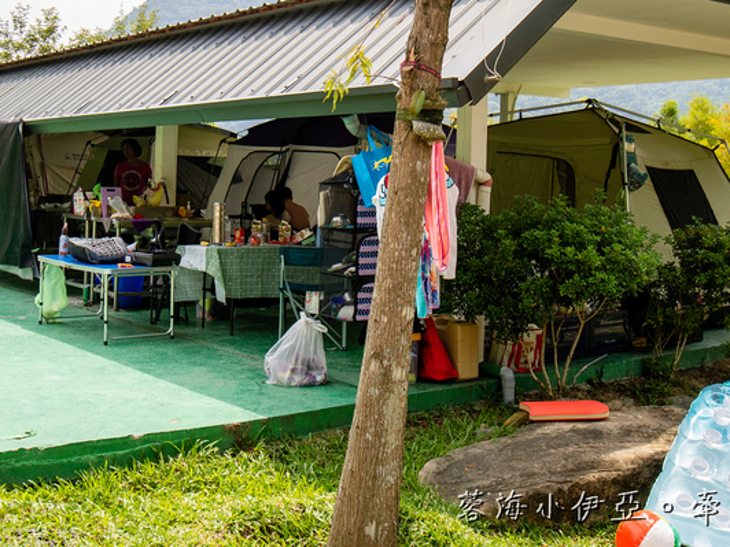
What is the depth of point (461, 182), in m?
6.105
